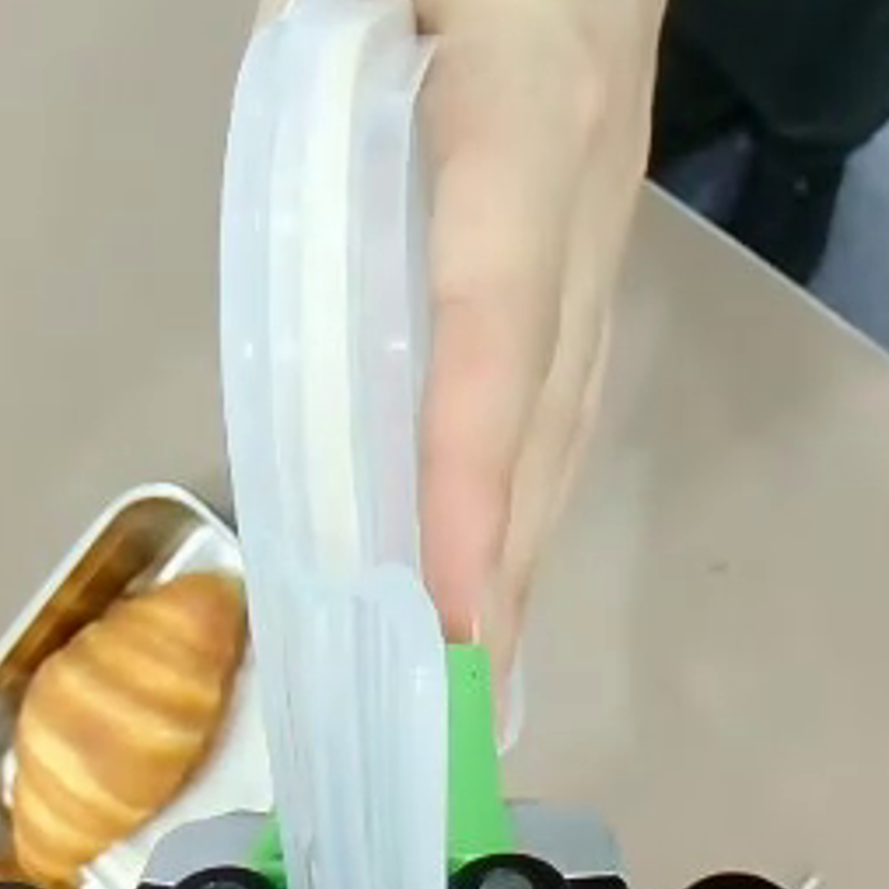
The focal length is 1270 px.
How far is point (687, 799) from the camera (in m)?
0.444
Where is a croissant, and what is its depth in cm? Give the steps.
Pixel: (120, 722)
Edge pixels: (56, 651), (184, 779)
Apparent span = sqrt((184 - 56)**2 + (779 - 651)**2) = 181 px
True span ~ 6.9 cm
Depth = focal length * true span / apparent span = 1270 * 6.9 / 181 = 48.4 cm
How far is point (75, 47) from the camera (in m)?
0.520
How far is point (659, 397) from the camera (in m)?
0.453
